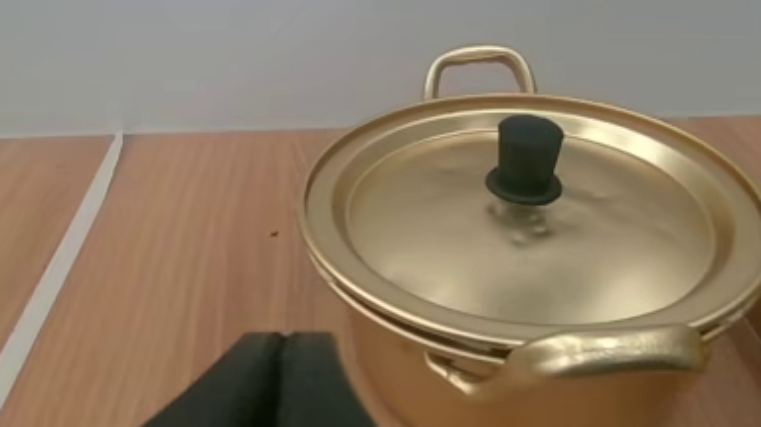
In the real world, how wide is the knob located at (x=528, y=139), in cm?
The knob located at (x=528, y=139): about 2.0 cm.
